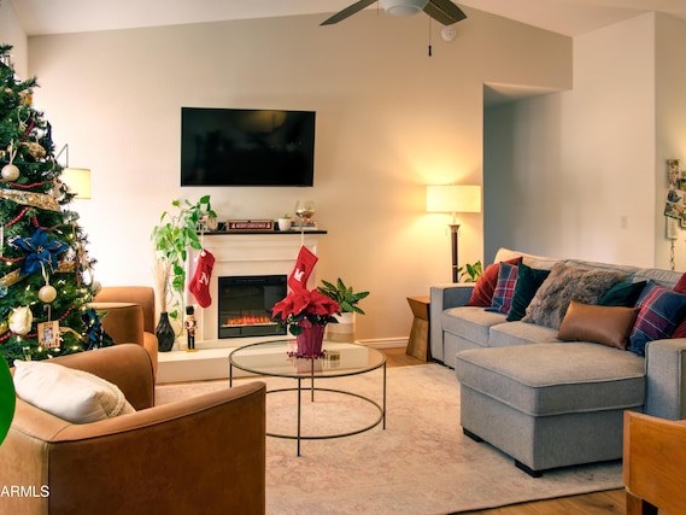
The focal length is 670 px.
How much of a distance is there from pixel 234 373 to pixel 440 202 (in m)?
2.28

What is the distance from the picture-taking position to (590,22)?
5.96 metres

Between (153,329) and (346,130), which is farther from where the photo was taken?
(346,130)

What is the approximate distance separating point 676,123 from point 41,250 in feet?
17.1

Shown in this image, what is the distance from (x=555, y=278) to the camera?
4.30 m

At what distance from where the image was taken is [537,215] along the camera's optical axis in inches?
274

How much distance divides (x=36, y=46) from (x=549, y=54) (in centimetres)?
451

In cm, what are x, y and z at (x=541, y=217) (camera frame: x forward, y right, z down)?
(690, 206, -41)

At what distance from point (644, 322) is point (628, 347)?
159mm

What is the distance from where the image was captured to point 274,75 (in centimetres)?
564

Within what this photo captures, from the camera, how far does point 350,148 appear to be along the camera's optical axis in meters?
5.88

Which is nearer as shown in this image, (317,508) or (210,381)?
(317,508)

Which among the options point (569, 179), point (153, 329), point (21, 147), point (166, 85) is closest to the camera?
point (21, 147)

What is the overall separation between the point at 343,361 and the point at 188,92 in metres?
2.95

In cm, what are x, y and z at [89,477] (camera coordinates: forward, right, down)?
(162, -61, 53)

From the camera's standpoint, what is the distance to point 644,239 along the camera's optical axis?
570cm

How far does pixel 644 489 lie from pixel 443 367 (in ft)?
12.2

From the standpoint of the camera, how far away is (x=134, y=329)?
3787 millimetres

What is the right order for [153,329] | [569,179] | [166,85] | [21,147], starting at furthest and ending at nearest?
[569,179]
[166,85]
[153,329]
[21,147]

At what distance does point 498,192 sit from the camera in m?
7.53

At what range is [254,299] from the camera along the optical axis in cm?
555

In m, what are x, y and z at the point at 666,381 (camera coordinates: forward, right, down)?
(3.02, 1.47, 0.56)

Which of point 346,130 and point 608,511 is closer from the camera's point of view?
point 608,511
